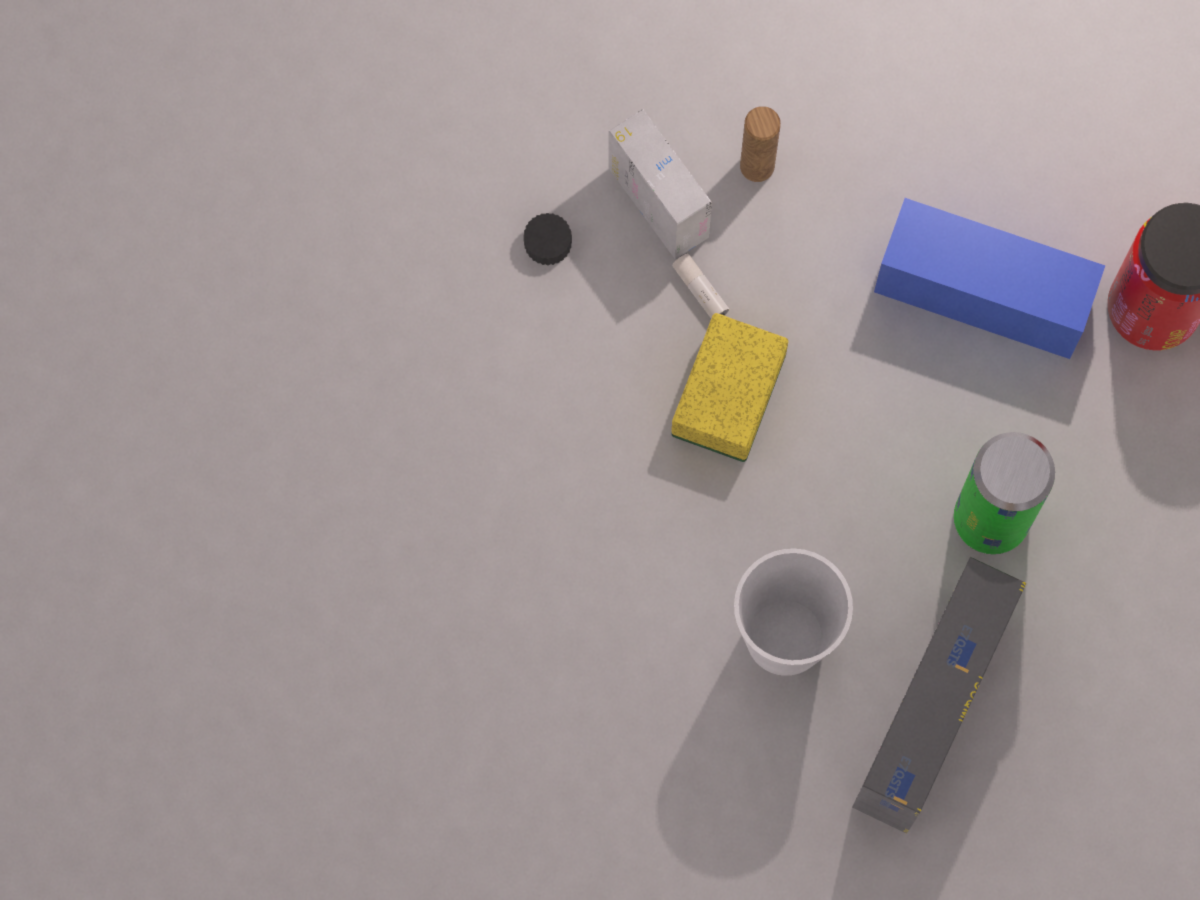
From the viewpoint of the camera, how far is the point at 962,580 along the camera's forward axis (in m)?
2.036

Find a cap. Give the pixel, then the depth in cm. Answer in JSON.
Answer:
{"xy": [547, 239], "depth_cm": 218.3}

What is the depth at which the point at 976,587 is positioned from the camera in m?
2.035

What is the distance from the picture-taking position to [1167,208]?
2057 mm

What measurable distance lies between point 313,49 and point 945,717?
2.196ft

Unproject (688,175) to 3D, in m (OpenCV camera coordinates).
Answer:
(0.061, -0.188, 2.130)

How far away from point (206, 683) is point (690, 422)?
375 millimetres

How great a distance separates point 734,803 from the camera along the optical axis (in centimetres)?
209.5

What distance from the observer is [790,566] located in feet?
6.764

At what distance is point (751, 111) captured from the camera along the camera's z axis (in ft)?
6.988

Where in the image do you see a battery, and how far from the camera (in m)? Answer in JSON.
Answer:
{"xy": [700, 286], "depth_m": 2.174}

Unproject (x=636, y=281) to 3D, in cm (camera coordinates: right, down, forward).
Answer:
(2.6, -11.9, 219.0)

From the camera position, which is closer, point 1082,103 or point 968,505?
point 968,505

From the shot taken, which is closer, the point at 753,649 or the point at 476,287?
the point at 753,649

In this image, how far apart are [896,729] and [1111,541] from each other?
23.7 centimetres

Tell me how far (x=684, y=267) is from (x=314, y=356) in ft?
0.875

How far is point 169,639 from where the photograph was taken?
2.126 m

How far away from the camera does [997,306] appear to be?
83.60 inches
